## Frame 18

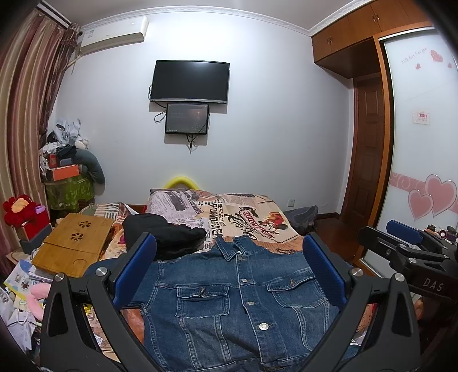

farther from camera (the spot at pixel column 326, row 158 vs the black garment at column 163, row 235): The spot at pixel column 326, row 158
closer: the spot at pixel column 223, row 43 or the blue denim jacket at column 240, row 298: The blue denim jacket at column 240, row 298
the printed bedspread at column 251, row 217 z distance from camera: 0.90 meters
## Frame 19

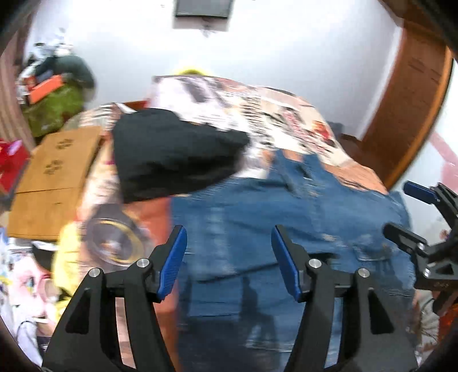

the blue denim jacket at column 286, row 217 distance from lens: 0.27 meters
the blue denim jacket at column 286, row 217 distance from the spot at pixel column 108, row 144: 0.53 meters
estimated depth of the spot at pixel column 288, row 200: 0.30 meters
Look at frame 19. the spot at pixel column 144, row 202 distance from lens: 0.27 meters
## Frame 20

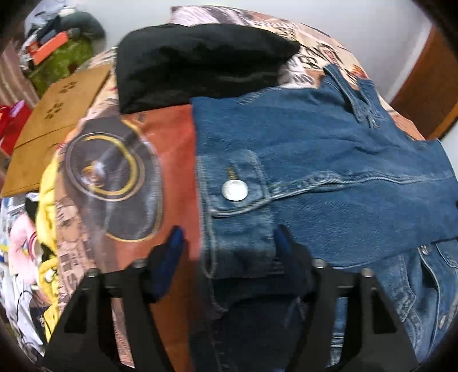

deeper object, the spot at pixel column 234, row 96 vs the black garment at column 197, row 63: The spot at pixel column 234, row 96
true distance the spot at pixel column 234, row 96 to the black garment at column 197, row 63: 0.07 meters
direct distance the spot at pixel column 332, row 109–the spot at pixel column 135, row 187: 0.25 meters
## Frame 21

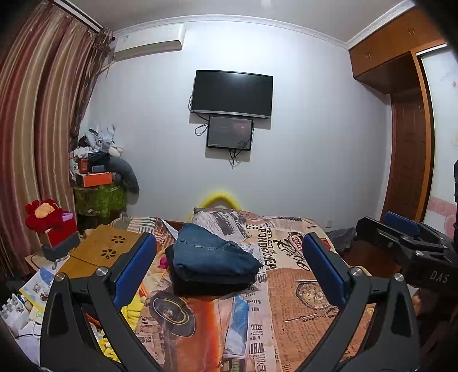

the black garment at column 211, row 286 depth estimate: 0.43 meters
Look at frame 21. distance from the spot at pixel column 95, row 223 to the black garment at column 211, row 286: 1.39 meters
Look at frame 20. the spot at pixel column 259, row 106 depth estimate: 0.19 meters
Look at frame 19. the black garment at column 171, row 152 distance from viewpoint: 0.26 meters
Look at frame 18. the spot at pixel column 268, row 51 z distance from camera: 1.46 meters
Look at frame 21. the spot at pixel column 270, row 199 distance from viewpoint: 1.66 meters
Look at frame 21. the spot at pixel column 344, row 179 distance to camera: 1.63 meters
